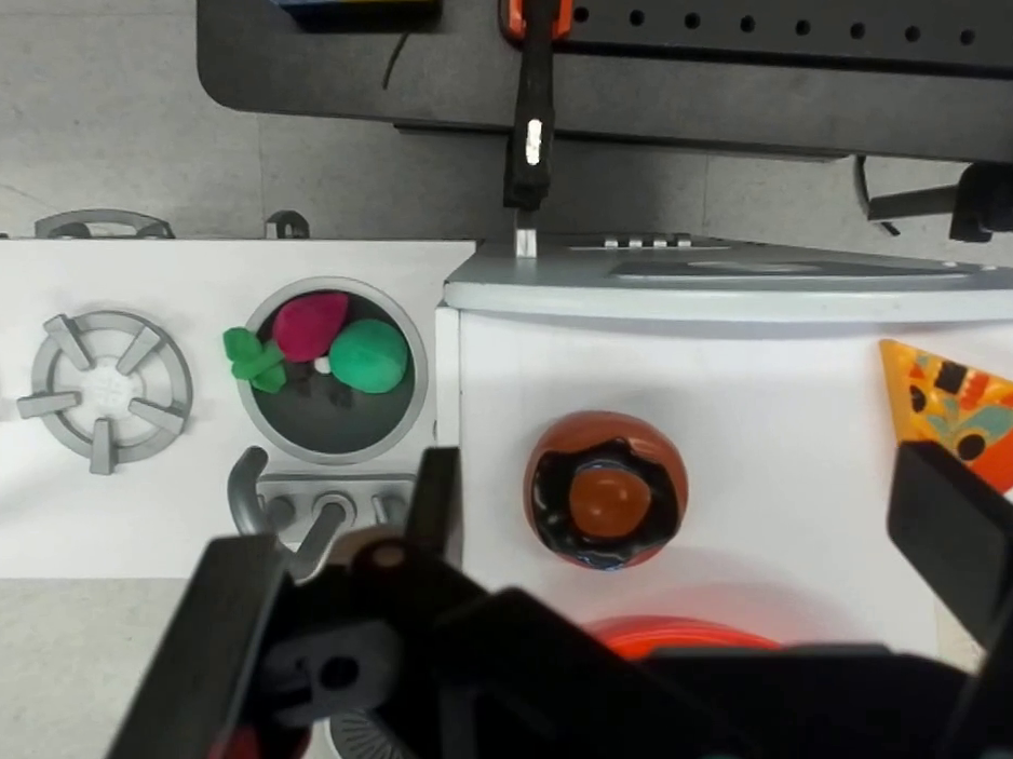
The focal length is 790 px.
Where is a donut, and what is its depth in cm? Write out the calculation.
Position in the image: (609, 497)
Edge pixels: (527, 471), (684, 510)
Size in pixels = √((684 − 527)² + (510 − 471)²) = 162 px
True size ≈ 5.8 cm
Depth = focal length × true size / size in pixels = 790 × 5.8 / 162 = 28.3 cm
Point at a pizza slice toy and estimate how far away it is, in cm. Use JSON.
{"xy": [974, 416], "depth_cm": 28.6}
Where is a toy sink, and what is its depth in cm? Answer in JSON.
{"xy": [333, 416], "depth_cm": 72.0}
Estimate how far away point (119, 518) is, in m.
0.707
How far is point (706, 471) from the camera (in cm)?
30.5
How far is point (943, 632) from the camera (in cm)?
32.2
